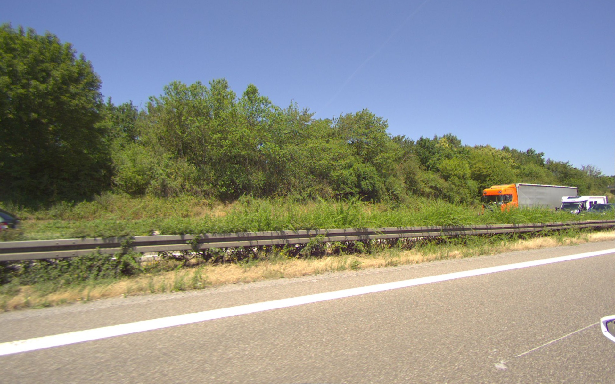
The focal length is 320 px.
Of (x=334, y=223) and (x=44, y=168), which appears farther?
(x=44, y=168)

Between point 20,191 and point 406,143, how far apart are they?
169 ft

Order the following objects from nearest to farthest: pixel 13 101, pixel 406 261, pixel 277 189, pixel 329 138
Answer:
pixel 406 261, pixel 13 101, pixel 277 189, pixel 329 138

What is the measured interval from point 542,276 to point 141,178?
2805 cm

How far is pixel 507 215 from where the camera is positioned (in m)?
12.0

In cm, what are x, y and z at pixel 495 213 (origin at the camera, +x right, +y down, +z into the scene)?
(712, 70, 1210)

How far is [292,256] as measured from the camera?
726cm

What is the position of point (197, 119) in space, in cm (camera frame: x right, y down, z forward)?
(-979, -624, 2745)

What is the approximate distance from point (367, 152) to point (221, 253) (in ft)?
120

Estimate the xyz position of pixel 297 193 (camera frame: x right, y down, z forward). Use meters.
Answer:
(-1.27, -0.13, 32.95)

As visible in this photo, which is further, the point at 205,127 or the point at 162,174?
the point at 205,127

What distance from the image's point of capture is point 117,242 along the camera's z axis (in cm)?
571

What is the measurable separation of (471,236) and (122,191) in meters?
26.0

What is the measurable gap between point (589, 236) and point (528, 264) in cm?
855

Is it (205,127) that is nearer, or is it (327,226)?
(327,226)

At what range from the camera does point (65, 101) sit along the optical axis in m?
21.7

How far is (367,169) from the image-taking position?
37.4 m

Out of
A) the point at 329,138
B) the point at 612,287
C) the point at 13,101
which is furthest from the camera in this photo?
the point at 329,138

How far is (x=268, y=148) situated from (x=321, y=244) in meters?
22.7

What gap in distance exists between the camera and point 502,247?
10.0 m

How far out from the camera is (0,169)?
15.4 meters

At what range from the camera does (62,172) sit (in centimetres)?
2316

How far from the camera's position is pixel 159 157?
91.1ft
